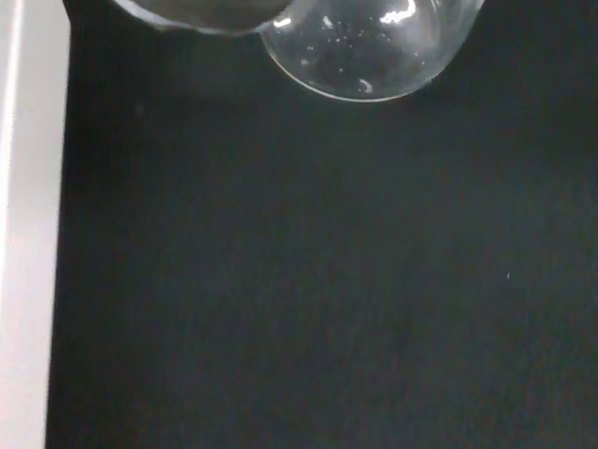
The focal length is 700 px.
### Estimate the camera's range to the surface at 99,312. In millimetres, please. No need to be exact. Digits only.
213

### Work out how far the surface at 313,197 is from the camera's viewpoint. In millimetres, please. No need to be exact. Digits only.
235

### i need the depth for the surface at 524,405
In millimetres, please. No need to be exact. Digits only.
213

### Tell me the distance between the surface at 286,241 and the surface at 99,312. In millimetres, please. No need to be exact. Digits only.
62

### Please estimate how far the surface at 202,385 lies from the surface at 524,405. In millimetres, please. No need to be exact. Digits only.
97

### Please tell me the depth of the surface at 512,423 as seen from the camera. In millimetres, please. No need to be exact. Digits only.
211

